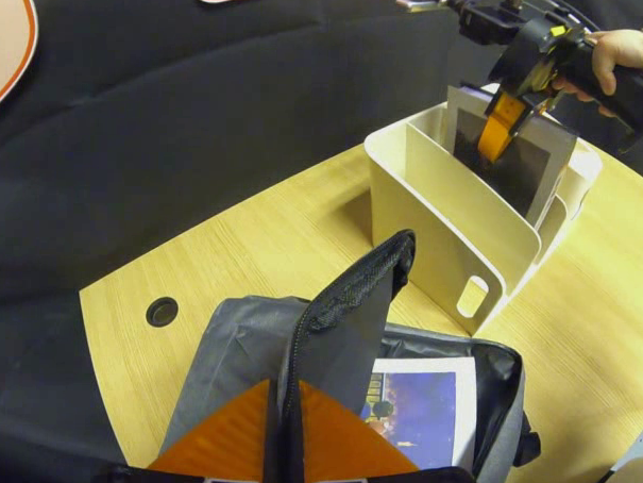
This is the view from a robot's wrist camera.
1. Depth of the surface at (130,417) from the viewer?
Roughly 353 mm.
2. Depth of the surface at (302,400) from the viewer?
Roughly 117 mm.
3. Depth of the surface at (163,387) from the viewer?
Roughly 387 mm.
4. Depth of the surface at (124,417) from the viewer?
Roughly 352 mm.
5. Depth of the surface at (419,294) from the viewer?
Roughly 465 mm.
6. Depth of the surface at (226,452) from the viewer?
Roughly 79 mm.
